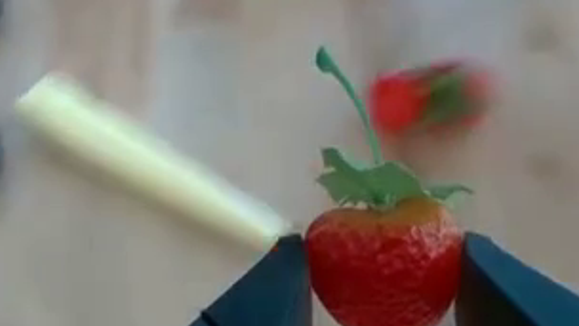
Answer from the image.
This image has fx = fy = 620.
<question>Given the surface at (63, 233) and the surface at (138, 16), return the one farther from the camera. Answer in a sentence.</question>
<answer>The farther one is the surface at (138, 16).</answer>
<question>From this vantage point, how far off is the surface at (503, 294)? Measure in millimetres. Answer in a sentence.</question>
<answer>The surface at (503, 294) sits about 80 mm away.</answer>
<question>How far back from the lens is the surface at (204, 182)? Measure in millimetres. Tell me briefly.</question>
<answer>About 232 mm.</answer>
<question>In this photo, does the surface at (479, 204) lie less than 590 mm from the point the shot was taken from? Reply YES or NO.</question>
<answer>YES</answer>
